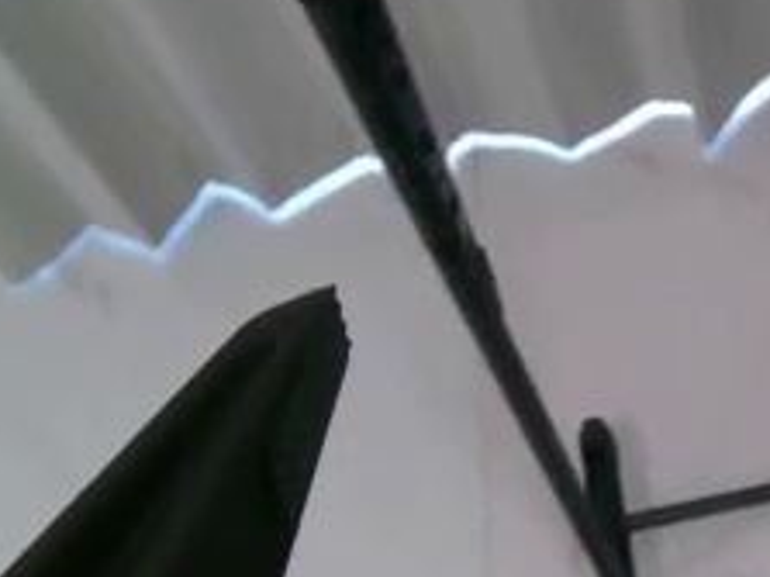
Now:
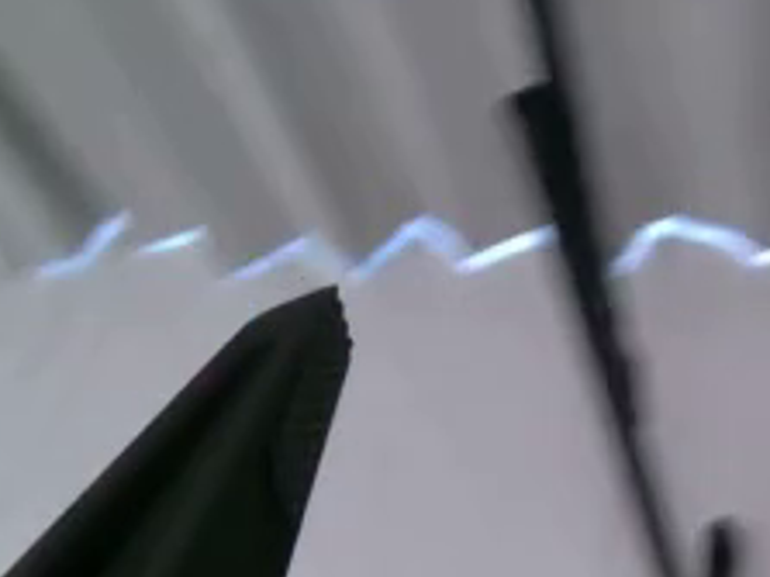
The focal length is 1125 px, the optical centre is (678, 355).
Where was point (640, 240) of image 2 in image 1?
[449, 153]
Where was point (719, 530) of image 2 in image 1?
[589, 431]
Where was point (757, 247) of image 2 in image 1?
[565, 143]
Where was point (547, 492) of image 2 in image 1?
[413, 431]
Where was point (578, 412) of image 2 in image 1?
[426, 347]
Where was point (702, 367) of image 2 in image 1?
[540, 277]
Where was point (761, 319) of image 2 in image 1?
[587, 219]
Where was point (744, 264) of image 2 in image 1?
[555, 161]
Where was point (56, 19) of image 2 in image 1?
out of view
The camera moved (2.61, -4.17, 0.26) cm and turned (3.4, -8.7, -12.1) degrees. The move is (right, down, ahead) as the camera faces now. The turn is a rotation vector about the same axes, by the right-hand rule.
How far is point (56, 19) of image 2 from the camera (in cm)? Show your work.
Same point in image 1: out of view, so can't triangulate
Estimated depth: about 135.1 cm
